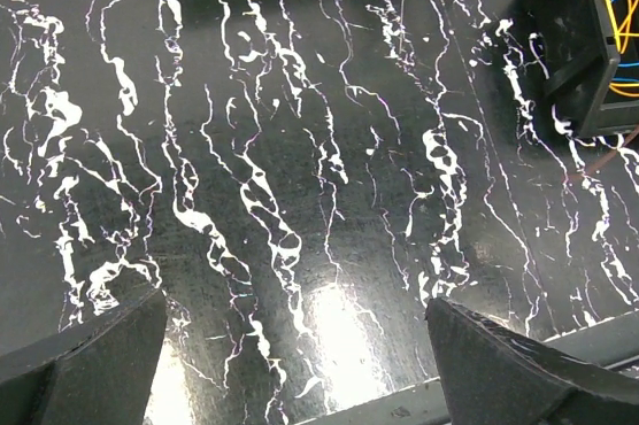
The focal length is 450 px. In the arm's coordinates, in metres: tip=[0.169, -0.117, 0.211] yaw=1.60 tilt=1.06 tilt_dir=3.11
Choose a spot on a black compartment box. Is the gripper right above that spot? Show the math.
Black compartment box: pixel (564, 0)
Spot straight below the gripper: (271, 321)
Offset right in the picture ≈ 0.243 m
Offset up in the picture ≈ 0.276 m
Picture right, in the arm's axes = (cos(yaw), sin(yaw)) = (cos(1.60), sin(1.60)) = (-0.029, 1.000)
Picture up, in the arm's axes = (-sin(yaw), cos(yaw)) = (-1.000, -0.029)
Move = offset right * picture right + offset up * picture up = 0.243 * (-0.029, 1.000) + 0.276 * (-1.000, -0.029) = (-0.283, 0.235) m
Goal = tip + move = (0.169, -0.117) + (-0.283, 0.235) = (-0.114, 0.118) m
Distance to move = sqrt((-0.283)^2 + 0.235^2) = 0.368 m
Lined up (within 0.02 m)? 0.368 >= 0.02, so no
